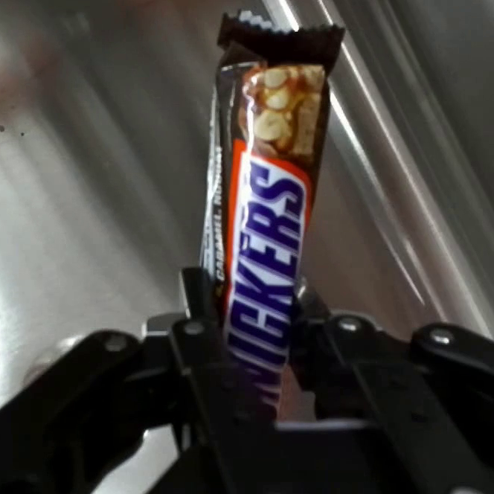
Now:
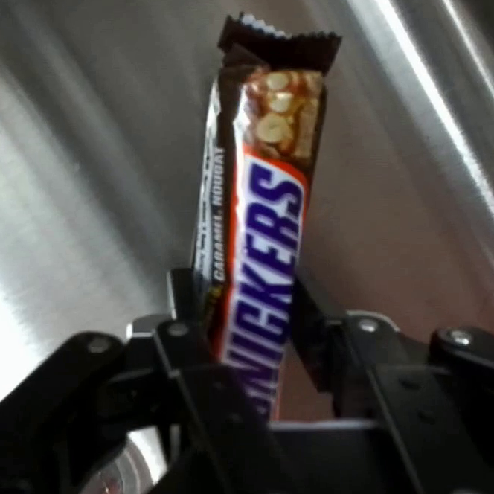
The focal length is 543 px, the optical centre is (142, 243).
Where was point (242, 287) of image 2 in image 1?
moved
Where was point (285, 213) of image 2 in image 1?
moved
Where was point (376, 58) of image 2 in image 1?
hidden
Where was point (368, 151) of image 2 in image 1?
hidden
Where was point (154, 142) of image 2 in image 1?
[160, 147]
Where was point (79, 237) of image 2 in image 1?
[105, 212]
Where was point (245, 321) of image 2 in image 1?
moved
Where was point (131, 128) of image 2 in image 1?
[144, 137]
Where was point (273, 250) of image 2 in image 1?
moved
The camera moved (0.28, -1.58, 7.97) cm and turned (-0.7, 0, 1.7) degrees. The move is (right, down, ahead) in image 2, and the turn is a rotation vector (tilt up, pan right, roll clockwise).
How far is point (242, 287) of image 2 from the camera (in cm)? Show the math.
In image 1: it moved, so can't triangulate
Depth ≈ 13.9 cm
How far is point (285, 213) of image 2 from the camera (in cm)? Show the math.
In image 1: it moved, so can't triangulate
Depth ≈ 13.4 cm
